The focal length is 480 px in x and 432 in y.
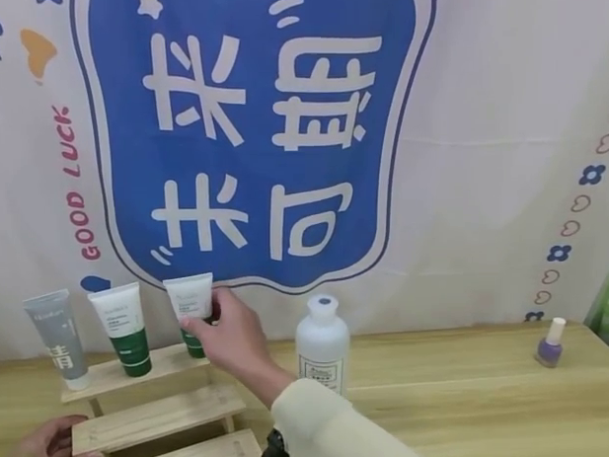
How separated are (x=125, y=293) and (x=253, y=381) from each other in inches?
6.93

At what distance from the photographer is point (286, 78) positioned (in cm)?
52.3

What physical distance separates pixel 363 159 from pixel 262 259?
0.660 ft

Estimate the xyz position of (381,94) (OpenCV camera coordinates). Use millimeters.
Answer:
(90, -176, 602)

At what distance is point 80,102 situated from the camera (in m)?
0.543

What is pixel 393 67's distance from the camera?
59.2 cm

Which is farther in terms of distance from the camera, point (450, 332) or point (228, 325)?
point (450, 332)

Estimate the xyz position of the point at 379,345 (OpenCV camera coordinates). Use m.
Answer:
(0.122, 0.214, 0.780)

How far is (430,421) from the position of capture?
61.5 cm

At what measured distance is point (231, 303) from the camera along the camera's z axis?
0.505 meters

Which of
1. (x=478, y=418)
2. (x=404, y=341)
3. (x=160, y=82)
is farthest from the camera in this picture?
(x=404, y=341)

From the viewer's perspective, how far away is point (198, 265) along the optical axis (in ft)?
2.171

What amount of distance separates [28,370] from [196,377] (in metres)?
0.303

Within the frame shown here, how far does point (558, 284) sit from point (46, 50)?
79.4 centimetres

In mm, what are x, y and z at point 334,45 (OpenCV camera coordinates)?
(29, -209, 522)

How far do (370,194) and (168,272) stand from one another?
1.005 ft

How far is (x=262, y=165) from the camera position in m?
0.581

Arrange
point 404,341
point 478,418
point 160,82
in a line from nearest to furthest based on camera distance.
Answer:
point 160,82, point 478,418, point 404,341

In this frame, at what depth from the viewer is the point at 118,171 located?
59.9 cm

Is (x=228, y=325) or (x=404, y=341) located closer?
(x=228, y=325)

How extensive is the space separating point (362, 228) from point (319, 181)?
119 millimetres

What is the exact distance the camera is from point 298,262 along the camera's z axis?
670 mm

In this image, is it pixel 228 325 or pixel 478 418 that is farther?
pixel 478 418
